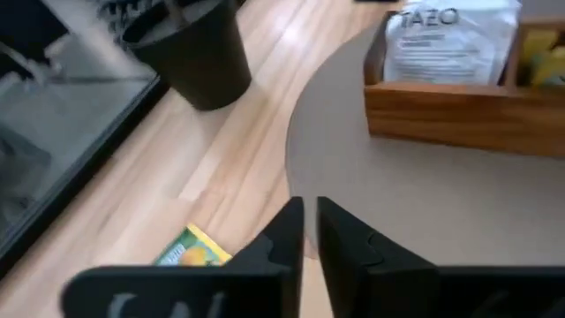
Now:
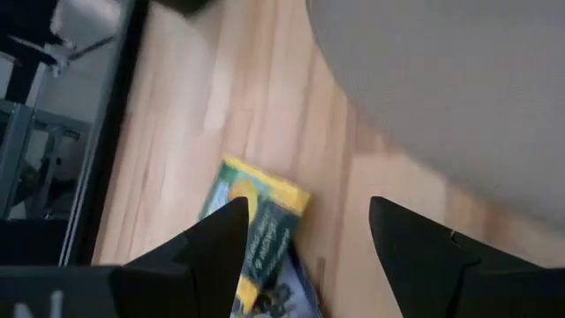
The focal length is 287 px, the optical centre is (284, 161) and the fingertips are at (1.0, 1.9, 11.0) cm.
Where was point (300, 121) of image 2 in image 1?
[256, 216]
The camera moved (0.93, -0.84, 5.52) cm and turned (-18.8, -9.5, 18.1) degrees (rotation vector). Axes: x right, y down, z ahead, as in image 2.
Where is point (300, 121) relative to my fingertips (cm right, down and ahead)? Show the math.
Same point in image 1: (256, 216)
Lens distortion: small
With the camera's turn undone = (256, 216) rotated by (18.8, 9.5, -18.1) degrees = (307, 121)
Disparity in x = 307 - 300 = 7 px, too small to triangulate
Depth by eye ~ 16.0 cm
Right of the camera = (x - centre x) * depth / focal length = (300 - 284) * 16.0 / 287 = 0.9 cm
Down from the camera = (y - centre y) * depth / focal length = (121 - 161) * 16.0 / 287 = -2.2 cm
From the fingertips = (right, down, depth) - fingertips = (0.9, -2.2, 16.0) - (1.0, 1.9, 11.0) = (-0.1, -4.1, 5.0) cm
Between the fingers? no
